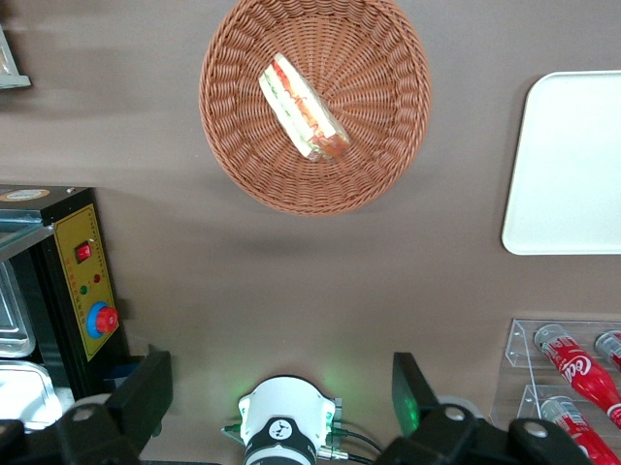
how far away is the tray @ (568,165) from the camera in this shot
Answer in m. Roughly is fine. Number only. 0.54
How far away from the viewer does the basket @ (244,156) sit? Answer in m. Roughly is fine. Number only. 0.53
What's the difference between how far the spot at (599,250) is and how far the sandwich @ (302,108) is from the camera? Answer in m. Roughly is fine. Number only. 0.15
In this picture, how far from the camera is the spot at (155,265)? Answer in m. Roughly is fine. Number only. 0.64
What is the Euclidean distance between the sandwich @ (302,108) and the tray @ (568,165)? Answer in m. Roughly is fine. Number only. 0.40
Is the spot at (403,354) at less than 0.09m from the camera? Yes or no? No
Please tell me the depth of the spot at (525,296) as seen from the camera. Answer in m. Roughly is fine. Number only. 0.63
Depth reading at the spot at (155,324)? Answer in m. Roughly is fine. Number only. 0.68
